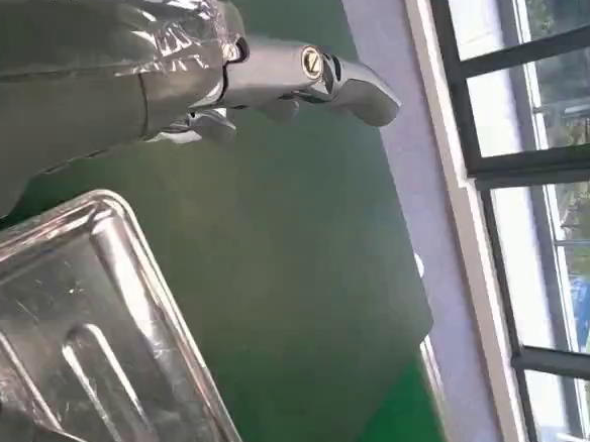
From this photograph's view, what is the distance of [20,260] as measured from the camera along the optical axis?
0.704 ft

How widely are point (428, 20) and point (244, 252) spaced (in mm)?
2258

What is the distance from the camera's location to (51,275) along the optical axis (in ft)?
0.74

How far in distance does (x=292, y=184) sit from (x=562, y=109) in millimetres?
2310

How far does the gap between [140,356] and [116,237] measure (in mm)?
76

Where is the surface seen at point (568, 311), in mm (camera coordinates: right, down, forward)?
(1690, 561, 2701)

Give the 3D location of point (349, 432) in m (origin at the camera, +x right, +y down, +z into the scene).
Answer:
(0.066, 0.262, 0.532)

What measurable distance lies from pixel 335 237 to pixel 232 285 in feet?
0.58

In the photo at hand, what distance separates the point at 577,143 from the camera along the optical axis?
7.370 feet

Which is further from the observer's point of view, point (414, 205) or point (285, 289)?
point (414, 205)

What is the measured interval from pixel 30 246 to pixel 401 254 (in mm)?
526

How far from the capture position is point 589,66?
83.52 inches

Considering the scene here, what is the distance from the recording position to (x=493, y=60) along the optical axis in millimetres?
2292

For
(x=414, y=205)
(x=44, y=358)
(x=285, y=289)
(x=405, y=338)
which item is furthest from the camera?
(x=414, y=205)

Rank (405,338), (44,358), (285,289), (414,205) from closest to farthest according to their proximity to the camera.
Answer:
(44,358)
(285,289)
(405,338)
(414,205)

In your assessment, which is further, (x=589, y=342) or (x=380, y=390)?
(x=589, y=342)

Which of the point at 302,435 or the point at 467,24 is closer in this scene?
the point at 302,435

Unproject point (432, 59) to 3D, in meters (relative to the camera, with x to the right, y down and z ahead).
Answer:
(0.713, -0.841, 2.261)

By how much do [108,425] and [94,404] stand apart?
16 millimetres

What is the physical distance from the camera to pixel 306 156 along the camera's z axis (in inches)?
19.61

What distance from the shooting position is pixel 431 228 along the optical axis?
89.22 inches

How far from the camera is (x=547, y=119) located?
2307 millimetres

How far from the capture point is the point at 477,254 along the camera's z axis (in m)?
2.52
